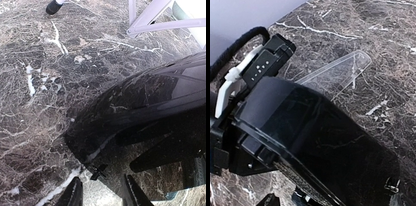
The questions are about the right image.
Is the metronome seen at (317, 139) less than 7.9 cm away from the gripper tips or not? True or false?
true

